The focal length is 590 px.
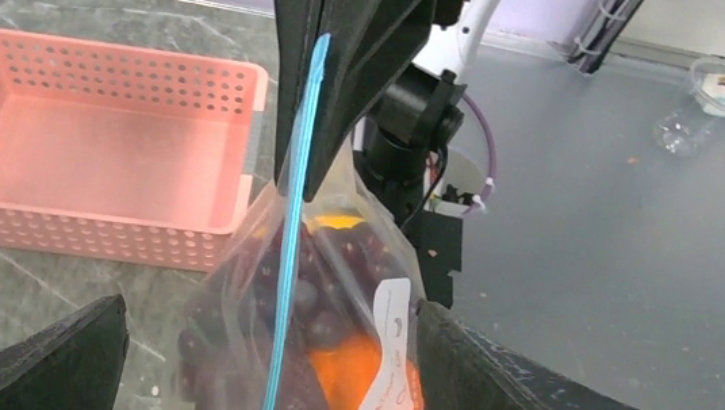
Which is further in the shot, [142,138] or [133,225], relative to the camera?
[142,138]

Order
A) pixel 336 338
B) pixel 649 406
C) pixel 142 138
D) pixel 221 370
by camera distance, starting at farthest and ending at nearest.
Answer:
pixel 142 138 → pixel 649 406 → pixel 336 338 → pixel 221 370

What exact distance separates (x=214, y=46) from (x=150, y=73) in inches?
5.89

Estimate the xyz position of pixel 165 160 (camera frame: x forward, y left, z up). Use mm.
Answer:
(596, 207, 47)

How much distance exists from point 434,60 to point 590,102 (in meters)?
0.364

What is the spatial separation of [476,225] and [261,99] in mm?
258

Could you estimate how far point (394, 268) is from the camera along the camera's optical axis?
10.43 inches

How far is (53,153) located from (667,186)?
2.271 ft

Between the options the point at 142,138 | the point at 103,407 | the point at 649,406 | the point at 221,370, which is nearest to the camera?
the point at 103,407

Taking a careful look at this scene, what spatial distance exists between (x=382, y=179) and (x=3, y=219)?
359 millimetres

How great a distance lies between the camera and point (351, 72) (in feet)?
0.570

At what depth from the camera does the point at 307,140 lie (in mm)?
167

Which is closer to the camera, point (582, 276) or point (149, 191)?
point (149, 191)

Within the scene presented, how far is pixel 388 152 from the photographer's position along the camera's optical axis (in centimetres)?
59.0

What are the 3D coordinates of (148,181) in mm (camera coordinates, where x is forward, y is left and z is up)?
(575, 219, 24)

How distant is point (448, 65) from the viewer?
51.3cm

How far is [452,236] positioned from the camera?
2.011 ft

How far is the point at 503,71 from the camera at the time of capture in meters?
0.797

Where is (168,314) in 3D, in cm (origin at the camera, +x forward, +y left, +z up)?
(49.8, 17.3, -9.7)

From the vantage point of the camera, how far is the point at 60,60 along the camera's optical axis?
1.881 ft

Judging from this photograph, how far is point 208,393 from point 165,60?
16.80 inches

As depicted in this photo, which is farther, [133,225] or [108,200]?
[108,200]

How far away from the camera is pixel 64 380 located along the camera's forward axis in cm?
10.1
